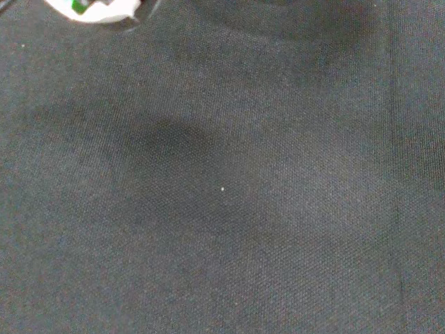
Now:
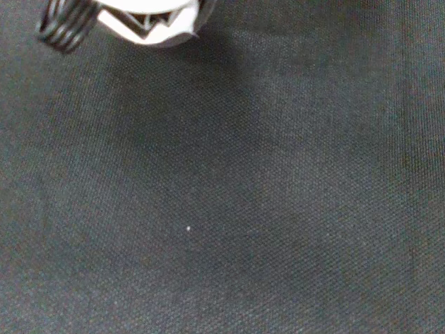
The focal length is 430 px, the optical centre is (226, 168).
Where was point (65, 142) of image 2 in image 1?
[122, 123]
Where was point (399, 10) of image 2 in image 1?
[387, 19]
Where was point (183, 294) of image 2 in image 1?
[218, 238]
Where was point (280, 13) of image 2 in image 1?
[290, 21]
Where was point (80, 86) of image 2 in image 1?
[131, 80]
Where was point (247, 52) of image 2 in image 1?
[264, 53]
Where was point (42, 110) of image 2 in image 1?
[103, 99]
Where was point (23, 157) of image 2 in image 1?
[90, 135]
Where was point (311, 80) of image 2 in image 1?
[316, 75]
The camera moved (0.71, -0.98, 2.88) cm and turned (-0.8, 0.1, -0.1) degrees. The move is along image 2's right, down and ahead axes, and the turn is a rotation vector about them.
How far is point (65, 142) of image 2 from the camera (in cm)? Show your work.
In image 1: (122, 123)
Lens distortion: small
Corrected for the turn = (122, 123) rotated by (0.8, -0.1, 0.1) degrees = (121, 117)
Parallax in x = 121 - 65 = 56 px
Pixels from centre = 121 - 226 = -105 px
Depth = (focal length * move right - pixels from centre * move ahead) / parallax = (430 * 0.71 - (-105) * 2.88) / 56 = (305.3 - (-302.4)) / 56 = 607.7 / 56 = 10.9 cm
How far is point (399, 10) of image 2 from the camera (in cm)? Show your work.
In image 1: (387, 19)
Lens distortion: small
Corrected for the turn = (387, 19) rotated by (0.8, -0.1, 0.1) degrees = (387, 13)
Parallax in x = 387 - 399 = -12 px
Pixels from centre = 387 - 226 = 161 px
Depth = (focal length * move right - pixels from centre * move ahead) / parallax = (430 * 0.71 - 161 * 2.88) / (-12) = (305.3 - 463.68) / (-12) = -158.38 / (-12) = 13.2 cm
